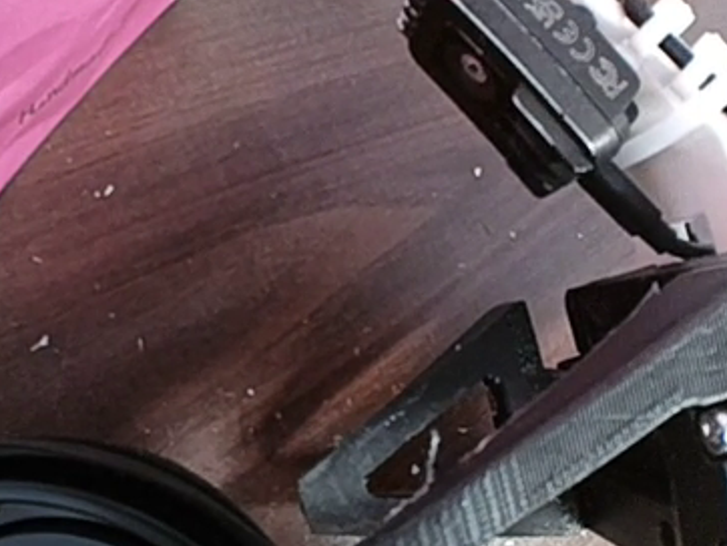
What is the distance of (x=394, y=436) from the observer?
166 millimetres

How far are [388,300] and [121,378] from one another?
0.086 metres

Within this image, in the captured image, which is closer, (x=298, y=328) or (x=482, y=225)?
(x=298, y=328)

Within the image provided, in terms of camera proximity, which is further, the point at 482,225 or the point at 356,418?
the point at 482,225

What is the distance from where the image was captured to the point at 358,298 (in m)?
0.209

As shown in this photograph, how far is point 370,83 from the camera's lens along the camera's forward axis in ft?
0.768

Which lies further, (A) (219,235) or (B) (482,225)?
(B) (482,225)

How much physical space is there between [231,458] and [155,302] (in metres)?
0.049

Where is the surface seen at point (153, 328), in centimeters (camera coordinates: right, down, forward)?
(-5.8, 1.5, 17.9)

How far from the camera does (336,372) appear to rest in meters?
0.199

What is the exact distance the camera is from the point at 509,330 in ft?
0.576

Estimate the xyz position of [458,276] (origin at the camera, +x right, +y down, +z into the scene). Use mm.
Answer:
(32, 1, 228)

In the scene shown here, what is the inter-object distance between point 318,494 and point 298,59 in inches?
5.63

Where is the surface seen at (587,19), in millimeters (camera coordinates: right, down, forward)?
(45, -51, 125)

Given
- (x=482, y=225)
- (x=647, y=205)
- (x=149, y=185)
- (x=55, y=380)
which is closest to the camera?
(x=647, y=205)

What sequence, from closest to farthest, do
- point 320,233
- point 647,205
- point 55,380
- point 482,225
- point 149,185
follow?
point 647,205, point 55,380, point 149,185, point 320,233, point 482,225

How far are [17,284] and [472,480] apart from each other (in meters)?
0.135

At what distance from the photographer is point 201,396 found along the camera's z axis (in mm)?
180

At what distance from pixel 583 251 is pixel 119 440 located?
0.607 ft

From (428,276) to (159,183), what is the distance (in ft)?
0.299

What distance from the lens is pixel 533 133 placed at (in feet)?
0.444

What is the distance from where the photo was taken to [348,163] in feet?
0.724

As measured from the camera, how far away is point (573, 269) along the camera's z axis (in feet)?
0.832
